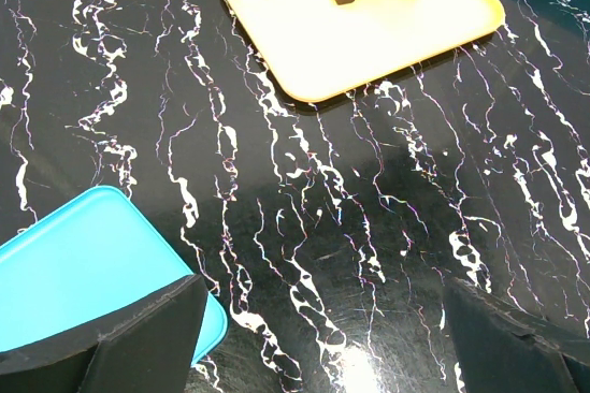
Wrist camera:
### How far to the left or right of where the gripper is pointing is the blue lid near (94,257) (centimeters)? Reply in plain English.
Something like 20.7cm to the left.

### distance from camera to the blue lid near (94,257) (centimeters)? Reply in plain English.
Its depth is about 36.6cm.

